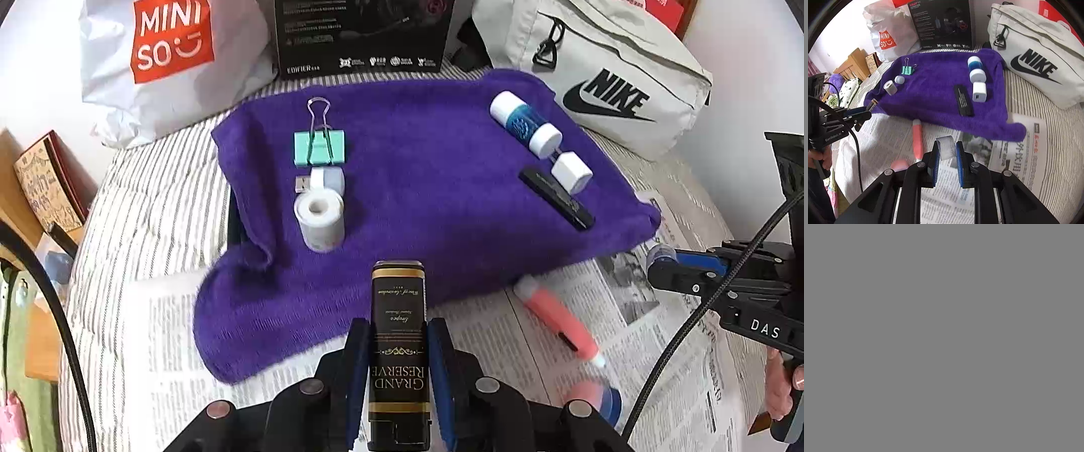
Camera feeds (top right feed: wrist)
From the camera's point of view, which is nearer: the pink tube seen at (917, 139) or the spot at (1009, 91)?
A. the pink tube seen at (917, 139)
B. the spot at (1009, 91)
A. the pink tube seen at (917, 139)

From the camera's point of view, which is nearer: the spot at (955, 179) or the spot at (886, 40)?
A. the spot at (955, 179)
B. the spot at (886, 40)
A. the spot at (955, 179)

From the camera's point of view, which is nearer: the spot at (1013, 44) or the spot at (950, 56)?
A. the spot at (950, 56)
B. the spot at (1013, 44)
B. the spot at (1013, 44)

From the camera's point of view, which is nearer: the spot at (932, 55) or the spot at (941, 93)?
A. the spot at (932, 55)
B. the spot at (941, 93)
B. the spot at (941, 93)

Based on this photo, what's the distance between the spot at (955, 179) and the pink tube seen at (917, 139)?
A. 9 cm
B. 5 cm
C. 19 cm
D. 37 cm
A. 9 cm

